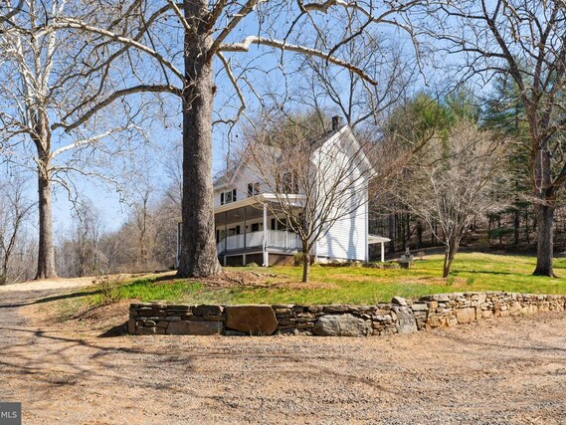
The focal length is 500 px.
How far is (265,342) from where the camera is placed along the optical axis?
686 cm

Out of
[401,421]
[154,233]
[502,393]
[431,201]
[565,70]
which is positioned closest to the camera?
[401,421]

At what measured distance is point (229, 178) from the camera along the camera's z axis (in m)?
15.0

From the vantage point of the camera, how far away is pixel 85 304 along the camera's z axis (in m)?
9.47

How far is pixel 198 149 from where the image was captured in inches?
401

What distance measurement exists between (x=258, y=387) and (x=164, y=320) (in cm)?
275

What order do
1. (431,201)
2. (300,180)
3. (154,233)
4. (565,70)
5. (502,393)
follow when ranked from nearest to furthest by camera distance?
(502,393)
(565,70)
(300,180)
(431,201)
(154,233)

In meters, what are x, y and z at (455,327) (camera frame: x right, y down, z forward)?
(2.96, 1.99, 8.65)

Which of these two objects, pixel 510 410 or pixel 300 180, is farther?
pixel 300 180

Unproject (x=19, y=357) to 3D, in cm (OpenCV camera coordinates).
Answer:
(-330, 182, 615)

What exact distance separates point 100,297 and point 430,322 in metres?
5.93

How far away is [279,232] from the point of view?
2047cm

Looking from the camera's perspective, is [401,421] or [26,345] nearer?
[401,421]

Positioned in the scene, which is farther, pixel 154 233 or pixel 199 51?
pixel 154 233

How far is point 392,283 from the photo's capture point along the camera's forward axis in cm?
1037

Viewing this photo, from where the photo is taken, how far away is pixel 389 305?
7.91 metres

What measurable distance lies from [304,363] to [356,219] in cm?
1750

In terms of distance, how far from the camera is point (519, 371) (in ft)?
19.5

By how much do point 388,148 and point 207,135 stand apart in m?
4.54

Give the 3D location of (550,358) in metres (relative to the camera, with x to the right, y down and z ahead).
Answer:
(3.55, 1.94, 6.69)

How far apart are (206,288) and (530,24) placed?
6.37m

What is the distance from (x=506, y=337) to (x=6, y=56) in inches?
391

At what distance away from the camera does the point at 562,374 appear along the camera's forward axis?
229 inches
